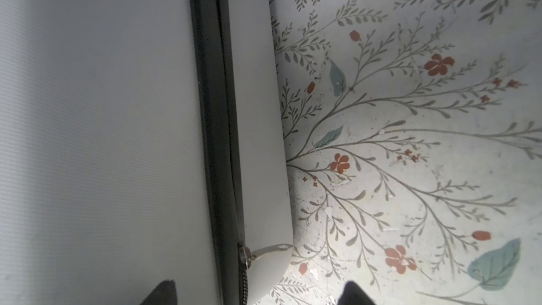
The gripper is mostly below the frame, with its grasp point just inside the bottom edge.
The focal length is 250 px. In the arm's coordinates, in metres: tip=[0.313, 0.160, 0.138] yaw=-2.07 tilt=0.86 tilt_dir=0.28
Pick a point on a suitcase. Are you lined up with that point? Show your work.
Suitcase: pixel (61, 85)
Where the gripper would land if lowered straight down: (358, 236)
Error right in the picture ~ -0.036 m
Error up in the picture ~ 0.069 m
Picture right, in the arm's axes = (cos(yaw), sin(yaw)) = (cos(-2.07), sin(-2.07)) = (-0.479, -0.878)
Picture up, in the arm's axes = (-sin(yaw), cos(yaw)) = (0.878, -0.479)
Move = error right * picture right + error up * picture up = -0.036 * (-0.479, -0.878) + 0.069 * (0.878, -0.479) = (0.078, -0.001) m
Target = tip + move = (0.313, 0.160) + (0.078, -0.001) = (0.391, 0.159) m
Distance to move = sqrt(0.078**2 + (-0.001)**2) = 0.078 m
Lined up (within 0.02 m)? 0.078 >= 0.02, so no
